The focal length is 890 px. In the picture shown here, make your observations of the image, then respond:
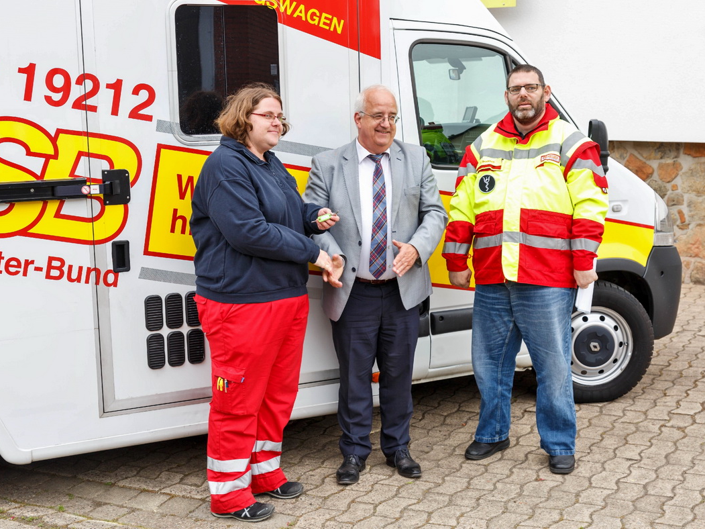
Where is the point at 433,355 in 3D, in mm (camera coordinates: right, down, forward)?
(427, 478, 4698)

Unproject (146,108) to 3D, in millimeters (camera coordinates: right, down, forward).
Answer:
(-858, -650, 3736)

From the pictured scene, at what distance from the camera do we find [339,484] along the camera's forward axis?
4.15 meters

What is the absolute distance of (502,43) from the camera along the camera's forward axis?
486 centimetres

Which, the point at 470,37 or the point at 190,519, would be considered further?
the point at 470,37

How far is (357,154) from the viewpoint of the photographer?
4.09 m

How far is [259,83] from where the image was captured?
384 centimetres

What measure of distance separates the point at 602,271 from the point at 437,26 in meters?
1.72

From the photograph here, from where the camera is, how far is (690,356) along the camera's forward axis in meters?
6.24

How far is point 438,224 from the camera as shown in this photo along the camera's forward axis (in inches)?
162

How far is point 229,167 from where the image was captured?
3.53 meters

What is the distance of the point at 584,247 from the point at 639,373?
1.64 metres

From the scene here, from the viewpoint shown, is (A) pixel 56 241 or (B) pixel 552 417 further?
(B) pixel 552 417

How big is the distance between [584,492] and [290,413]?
1.37 metres

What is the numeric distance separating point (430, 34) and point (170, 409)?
2255 millimetres

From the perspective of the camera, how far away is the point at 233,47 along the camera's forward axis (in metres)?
3.90

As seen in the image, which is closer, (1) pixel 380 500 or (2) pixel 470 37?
(1) pixel 380 500

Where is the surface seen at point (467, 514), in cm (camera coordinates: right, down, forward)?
(49, 106, 380)

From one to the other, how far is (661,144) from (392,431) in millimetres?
5228

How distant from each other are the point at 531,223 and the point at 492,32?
1.35 meters

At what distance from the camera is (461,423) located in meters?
4.97
